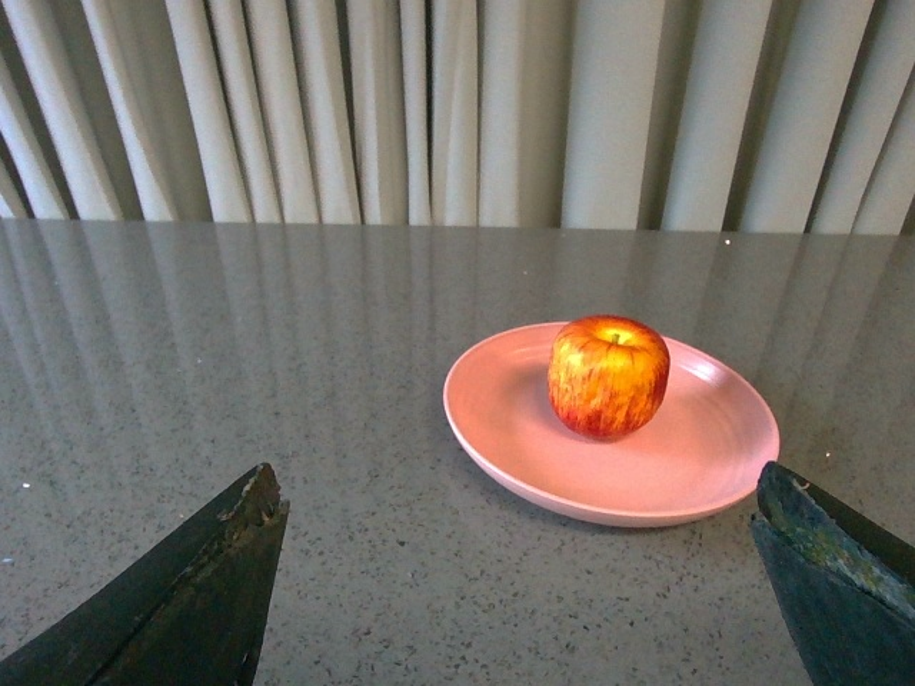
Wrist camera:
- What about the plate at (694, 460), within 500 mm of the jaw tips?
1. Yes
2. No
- 1.
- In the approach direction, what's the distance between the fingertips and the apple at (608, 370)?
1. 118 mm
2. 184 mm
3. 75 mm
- 2.
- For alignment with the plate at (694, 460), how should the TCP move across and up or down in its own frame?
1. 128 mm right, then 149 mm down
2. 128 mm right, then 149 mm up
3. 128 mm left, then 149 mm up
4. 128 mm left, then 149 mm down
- 1.
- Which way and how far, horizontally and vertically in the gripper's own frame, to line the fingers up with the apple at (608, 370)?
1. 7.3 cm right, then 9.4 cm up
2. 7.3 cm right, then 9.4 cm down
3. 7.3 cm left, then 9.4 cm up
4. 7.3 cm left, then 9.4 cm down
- 2.
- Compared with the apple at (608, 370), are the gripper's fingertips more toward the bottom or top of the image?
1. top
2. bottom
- 2.
